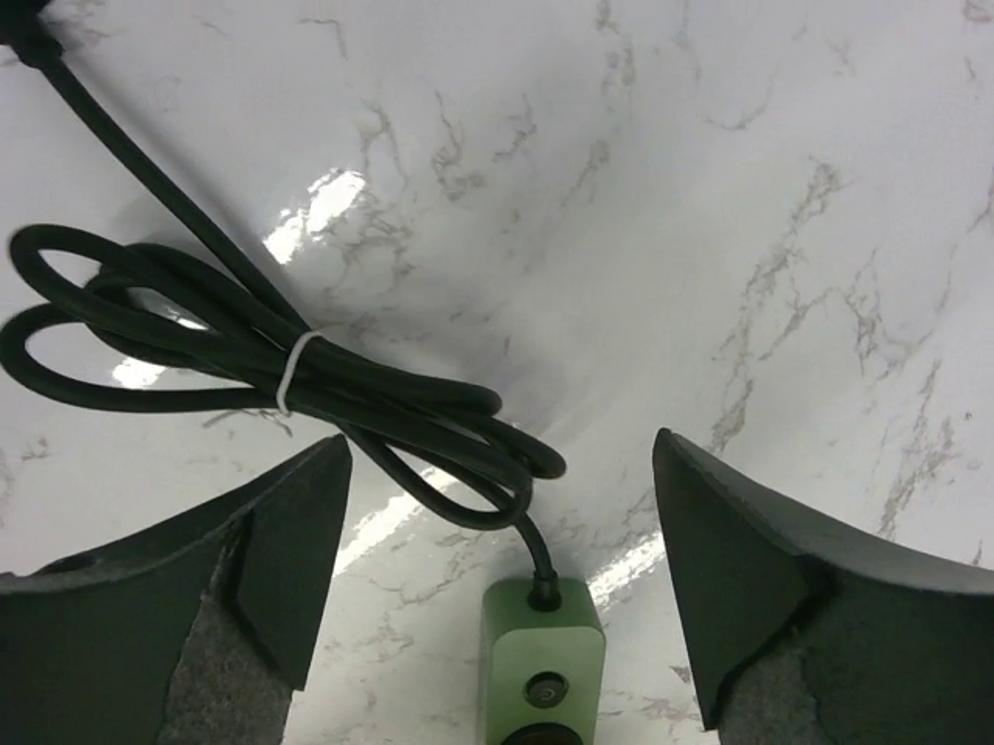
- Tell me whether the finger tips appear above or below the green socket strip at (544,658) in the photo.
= above
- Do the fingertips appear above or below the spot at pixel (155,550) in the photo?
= above
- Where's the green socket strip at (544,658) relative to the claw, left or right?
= right
